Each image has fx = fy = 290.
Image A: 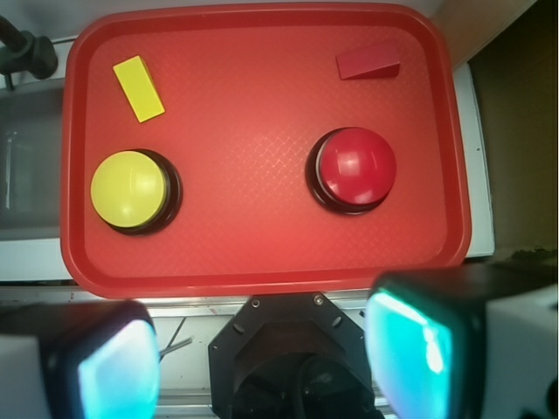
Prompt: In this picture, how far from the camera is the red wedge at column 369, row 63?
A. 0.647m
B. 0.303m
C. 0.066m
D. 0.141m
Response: B

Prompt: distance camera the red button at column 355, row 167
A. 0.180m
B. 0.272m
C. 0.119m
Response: B

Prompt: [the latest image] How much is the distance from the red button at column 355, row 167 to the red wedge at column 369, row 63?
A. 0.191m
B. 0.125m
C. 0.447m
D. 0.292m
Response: B

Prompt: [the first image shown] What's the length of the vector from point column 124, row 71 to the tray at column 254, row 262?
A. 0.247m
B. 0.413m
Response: A

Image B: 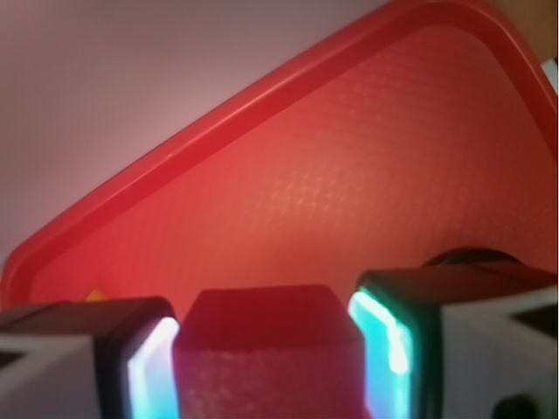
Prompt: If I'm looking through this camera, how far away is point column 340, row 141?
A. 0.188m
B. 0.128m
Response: A

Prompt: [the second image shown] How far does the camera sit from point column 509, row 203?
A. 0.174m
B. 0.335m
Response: A

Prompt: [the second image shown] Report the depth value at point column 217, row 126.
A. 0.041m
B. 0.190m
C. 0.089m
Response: B

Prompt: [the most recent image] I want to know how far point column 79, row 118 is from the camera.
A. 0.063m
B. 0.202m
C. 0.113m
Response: B

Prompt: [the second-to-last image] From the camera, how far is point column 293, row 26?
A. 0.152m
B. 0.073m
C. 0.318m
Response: C

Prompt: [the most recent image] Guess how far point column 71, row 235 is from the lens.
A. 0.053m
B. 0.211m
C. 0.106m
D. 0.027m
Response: B

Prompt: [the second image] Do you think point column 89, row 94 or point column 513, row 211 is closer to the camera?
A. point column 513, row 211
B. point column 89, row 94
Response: A

